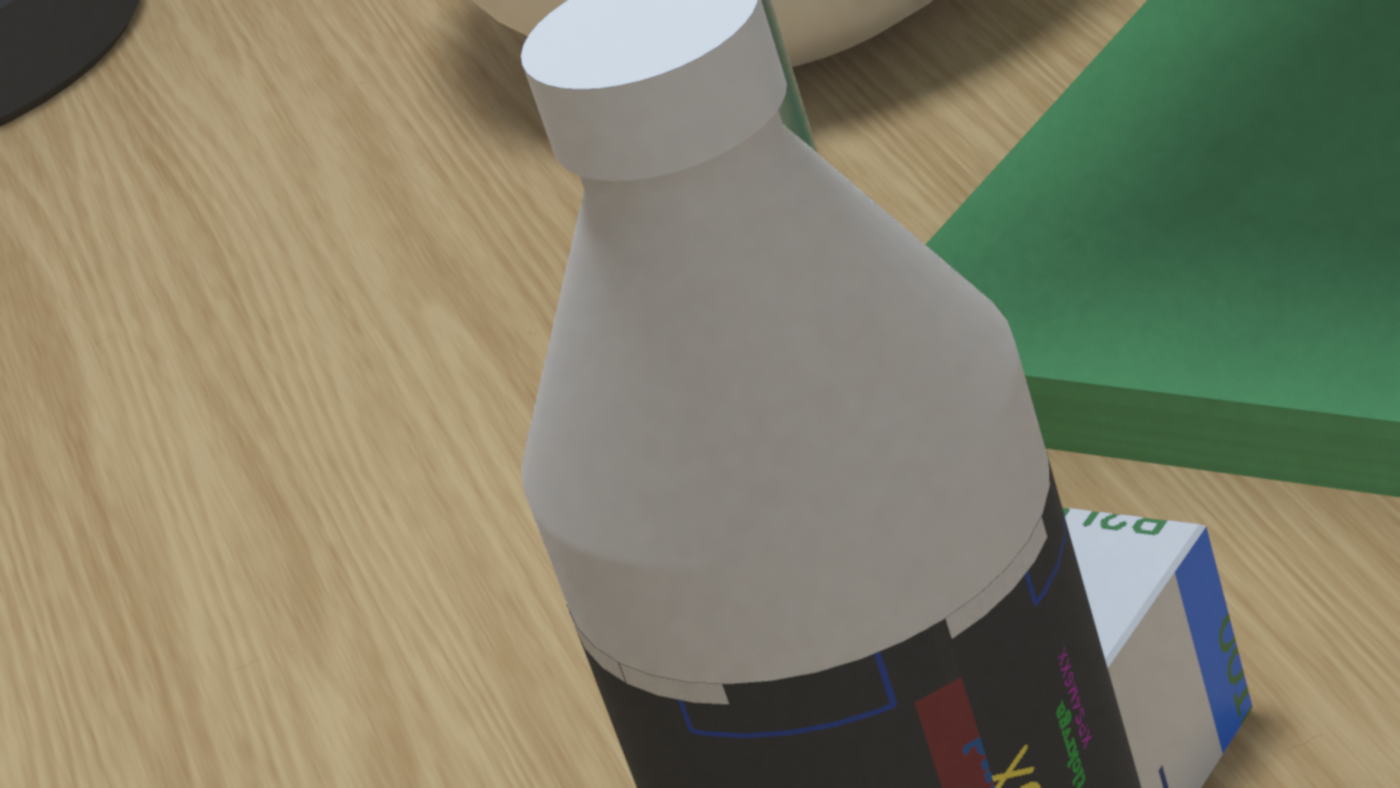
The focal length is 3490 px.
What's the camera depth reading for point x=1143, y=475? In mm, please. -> 648 mm from the camera.
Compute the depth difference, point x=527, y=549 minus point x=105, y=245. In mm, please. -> -164 mm, approximately.
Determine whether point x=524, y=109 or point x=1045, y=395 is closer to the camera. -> Closer: point x=1045, y=395
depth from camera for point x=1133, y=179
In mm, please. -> Maybe 703 mm.
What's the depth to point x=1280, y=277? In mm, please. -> It's 658 mm away.
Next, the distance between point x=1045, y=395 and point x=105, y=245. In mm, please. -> Close to 288 mm.
